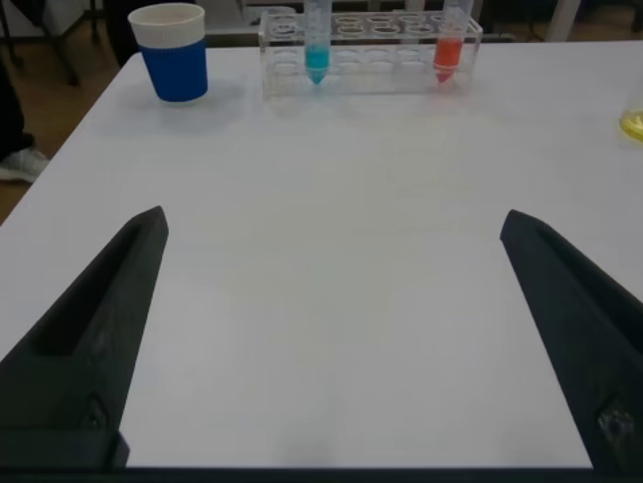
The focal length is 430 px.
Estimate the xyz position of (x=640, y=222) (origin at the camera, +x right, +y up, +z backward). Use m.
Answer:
(0.250, 0.015, -0.348)

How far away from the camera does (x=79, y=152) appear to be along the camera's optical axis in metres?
0.411

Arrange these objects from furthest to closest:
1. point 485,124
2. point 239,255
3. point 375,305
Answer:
point 485,124
point 239,255
point 375,305

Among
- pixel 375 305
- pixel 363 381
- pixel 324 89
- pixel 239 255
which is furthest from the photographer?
pixel 324 89

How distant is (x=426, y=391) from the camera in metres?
0.242

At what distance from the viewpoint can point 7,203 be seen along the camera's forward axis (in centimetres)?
147.4

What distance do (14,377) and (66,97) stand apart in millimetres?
2479

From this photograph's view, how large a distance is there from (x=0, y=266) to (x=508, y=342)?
0.350 meters

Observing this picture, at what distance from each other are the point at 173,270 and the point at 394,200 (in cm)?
18.4

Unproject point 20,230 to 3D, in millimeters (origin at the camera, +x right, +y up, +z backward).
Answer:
(-238, 9, -329)

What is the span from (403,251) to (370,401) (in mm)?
119

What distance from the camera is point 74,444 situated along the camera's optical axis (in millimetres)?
71

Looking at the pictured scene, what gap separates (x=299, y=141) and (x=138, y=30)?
0.637 ft

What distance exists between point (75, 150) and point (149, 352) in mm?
262

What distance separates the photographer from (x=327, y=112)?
1.554ft

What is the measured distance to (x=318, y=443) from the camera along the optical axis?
220mm

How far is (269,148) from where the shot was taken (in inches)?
16.49

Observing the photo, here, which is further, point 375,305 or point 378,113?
point 378,113

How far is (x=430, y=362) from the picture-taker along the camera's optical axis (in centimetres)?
25.5

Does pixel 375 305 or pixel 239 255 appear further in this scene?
pixel 239 255

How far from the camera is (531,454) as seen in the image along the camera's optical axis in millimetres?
219

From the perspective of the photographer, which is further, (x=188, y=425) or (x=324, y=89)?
(x=324, y=89)

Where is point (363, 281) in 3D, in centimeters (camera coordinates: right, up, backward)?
(2.9, -2.7, -29.9)
